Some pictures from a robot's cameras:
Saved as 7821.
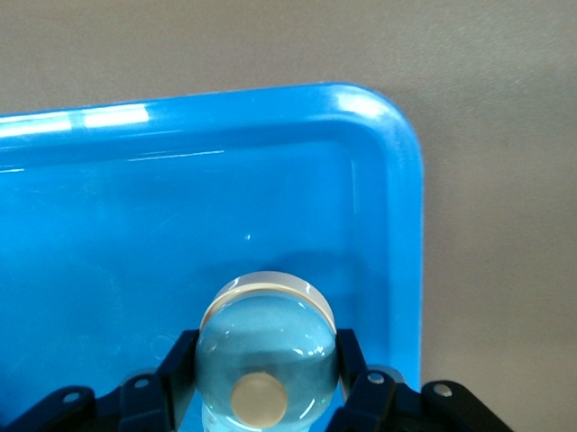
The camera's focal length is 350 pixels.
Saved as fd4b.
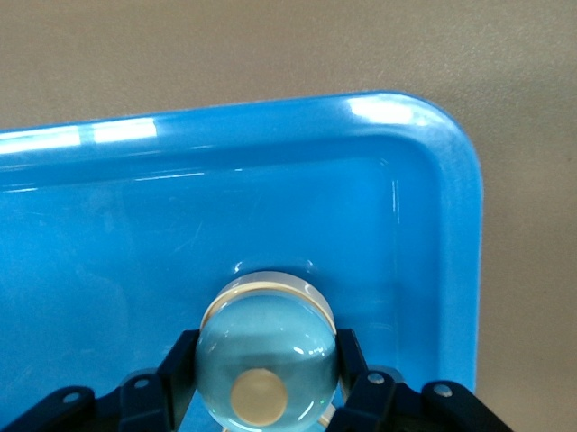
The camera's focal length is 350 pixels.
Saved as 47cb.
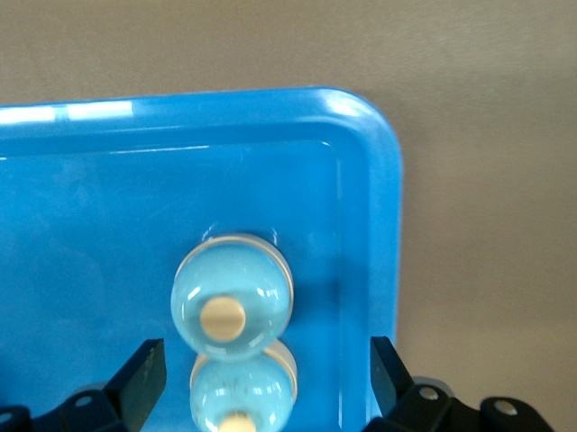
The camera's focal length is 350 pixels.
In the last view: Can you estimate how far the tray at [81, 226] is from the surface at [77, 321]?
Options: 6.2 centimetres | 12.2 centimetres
6.2 centimetres
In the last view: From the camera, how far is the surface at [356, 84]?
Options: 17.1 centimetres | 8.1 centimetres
17.1 centimetres
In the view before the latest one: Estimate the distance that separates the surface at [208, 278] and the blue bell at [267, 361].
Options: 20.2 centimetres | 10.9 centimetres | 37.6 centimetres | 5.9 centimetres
5.9 centimetres
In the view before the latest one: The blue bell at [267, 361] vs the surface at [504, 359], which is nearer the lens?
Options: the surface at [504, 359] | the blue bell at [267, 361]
the blue bell at [267, 361]
